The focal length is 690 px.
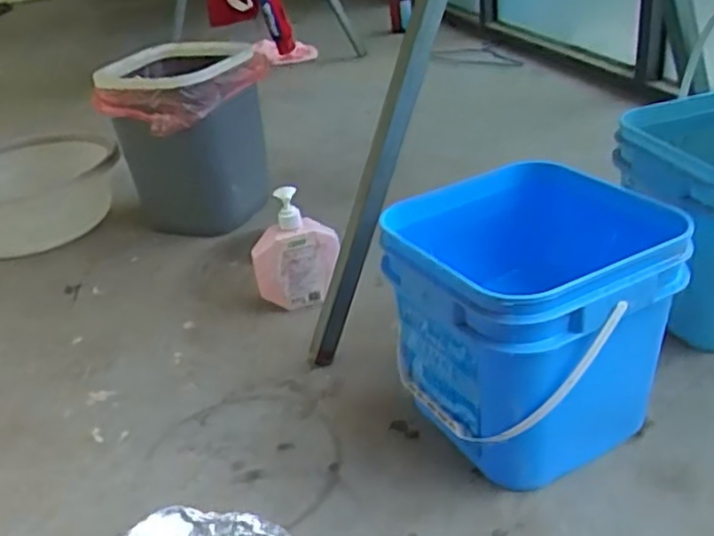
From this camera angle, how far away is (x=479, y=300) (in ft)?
1.919

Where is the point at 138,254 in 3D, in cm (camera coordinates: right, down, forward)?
(-40.4, -2.5, 128.1)

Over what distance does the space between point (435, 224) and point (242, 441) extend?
331 millimetres

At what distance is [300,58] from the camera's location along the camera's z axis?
8.188ft

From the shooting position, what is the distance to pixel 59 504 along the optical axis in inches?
29.83

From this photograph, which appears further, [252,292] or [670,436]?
[252,292]

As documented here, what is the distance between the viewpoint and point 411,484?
729 mm

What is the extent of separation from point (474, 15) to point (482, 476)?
2359 mm

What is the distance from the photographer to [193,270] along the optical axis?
1.209 metres

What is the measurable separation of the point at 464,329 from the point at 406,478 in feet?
0.679

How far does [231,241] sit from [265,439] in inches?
21.10

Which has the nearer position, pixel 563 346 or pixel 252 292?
pixel 563 346

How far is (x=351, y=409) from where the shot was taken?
0.816 metres

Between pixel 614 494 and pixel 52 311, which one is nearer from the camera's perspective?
pixel 614 494

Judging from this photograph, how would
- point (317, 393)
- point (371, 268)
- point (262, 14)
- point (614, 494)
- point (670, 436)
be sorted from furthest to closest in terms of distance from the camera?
1. point (262, 14)
2. point (371, 268)
3. point (317, 393)
4. point (670, 436)
5. point (614, 494)

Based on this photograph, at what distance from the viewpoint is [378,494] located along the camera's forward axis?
28.27 inches

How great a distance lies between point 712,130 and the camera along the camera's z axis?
3.344 feet

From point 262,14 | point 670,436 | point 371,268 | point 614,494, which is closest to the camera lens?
point 614,494

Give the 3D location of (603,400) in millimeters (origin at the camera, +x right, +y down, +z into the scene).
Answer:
(251, 135, 704)

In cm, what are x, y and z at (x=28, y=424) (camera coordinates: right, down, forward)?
(-40.9, 19.5, 86.1)

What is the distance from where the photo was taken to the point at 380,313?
1.037 m

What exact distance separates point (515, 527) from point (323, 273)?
0.468m

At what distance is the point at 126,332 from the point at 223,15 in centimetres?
151.7
